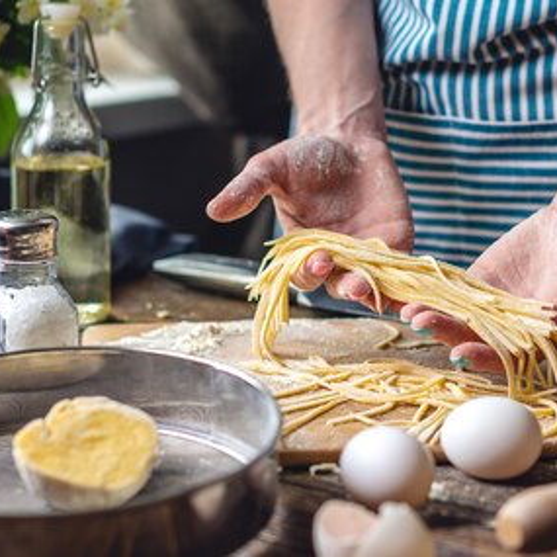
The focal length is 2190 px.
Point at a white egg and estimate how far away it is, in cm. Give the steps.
Location: (491, 438)
Edge pixels: (440, 434), (540, 440)
Apparent span = √((540 − 440)² + (440 − 434)²) = 100 px
Real span ≈ 6.0 cm
Distance = focal length × real span ÷ apparent span = 2190 × 6.0 ÷ 100 = 131.4 cm
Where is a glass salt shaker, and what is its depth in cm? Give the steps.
Location: (22, 288)
Edge pixels: (22, 348), (24, 210)
Apparent span = √((24 − 22)² + (348 − 210)²) = 138 px
Real span ≈ 9.2 cm
Distance = focal length × real span ÷ apparent span = 2190 × 9.2 ÷ 138 = 146.0 cm
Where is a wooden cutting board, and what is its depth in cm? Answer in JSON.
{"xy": [358, 342], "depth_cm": 160.0}
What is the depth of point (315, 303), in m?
1.716
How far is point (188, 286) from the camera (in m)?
1.794
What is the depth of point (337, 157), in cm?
168.9
